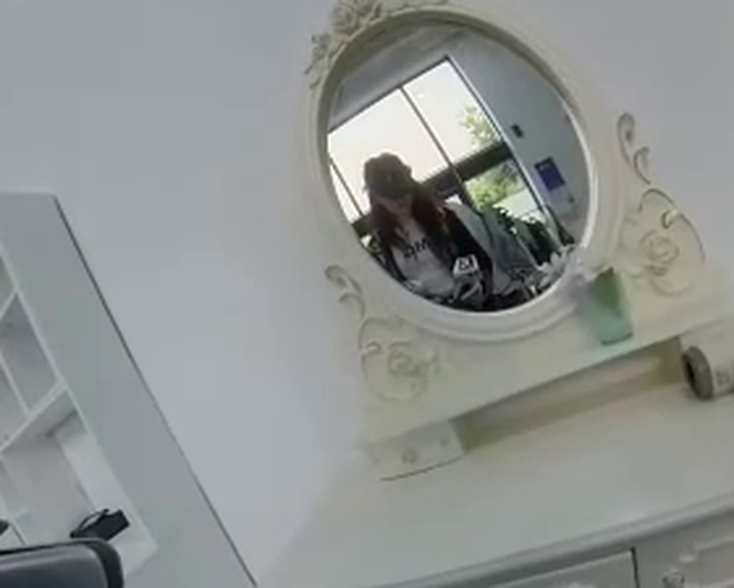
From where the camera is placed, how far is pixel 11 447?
0.968 m

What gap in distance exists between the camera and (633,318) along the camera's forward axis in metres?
0.601

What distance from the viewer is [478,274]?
77.3 cm

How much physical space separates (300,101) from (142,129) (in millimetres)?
443

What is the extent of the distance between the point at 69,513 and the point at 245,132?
144.6cm

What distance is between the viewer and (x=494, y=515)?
0.444 meters

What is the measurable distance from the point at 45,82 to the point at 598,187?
1.478 metres

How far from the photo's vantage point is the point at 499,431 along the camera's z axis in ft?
2.203

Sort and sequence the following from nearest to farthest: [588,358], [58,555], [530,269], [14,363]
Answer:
[58,555], [588,358], [530,269], [14,363]

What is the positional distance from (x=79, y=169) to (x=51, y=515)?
1233 millimetres

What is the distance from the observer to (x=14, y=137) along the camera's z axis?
1.071 meters

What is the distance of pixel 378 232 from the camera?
2.657ft

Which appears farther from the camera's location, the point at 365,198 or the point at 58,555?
the point at 365,198

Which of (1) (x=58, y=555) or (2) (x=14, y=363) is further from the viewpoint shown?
(2) (x=14, y=363)

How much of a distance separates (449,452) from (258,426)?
0.496 m

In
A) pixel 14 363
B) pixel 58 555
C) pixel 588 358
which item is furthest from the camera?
pixel 14 363

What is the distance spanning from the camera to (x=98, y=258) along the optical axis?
102.6cm

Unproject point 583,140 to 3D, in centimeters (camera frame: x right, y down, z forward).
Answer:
(37.7, -27.8, 70.0)

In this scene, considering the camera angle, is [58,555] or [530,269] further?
[530,269]

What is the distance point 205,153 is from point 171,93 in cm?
19.1

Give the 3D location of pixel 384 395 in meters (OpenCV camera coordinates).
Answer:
(0.038, 0.197, 0.781)

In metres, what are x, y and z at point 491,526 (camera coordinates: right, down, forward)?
(0.162, 0.263, 0.422)

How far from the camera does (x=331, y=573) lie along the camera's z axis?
436 millimetres
